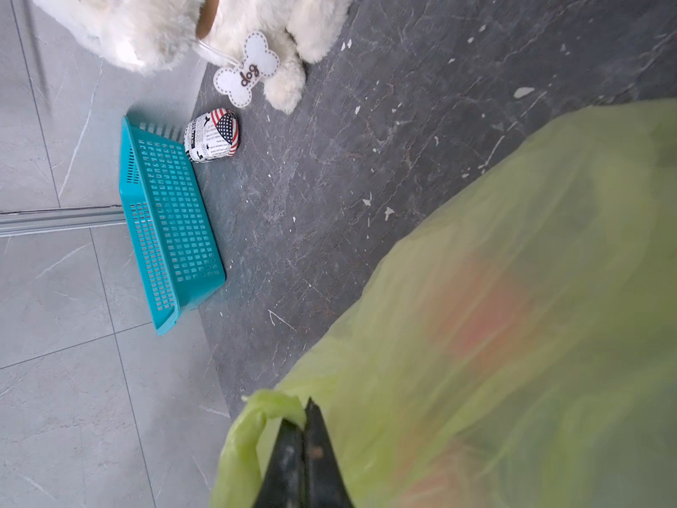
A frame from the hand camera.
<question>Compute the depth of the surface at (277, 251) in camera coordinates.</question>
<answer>Around 380 millimeters</answer>
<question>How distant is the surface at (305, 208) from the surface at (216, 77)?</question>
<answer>Around 147 millimeters</answer>
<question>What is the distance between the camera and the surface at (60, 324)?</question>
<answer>Around 562 millimeters</answer>
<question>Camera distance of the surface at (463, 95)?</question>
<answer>Around 198 millimeters</answer>
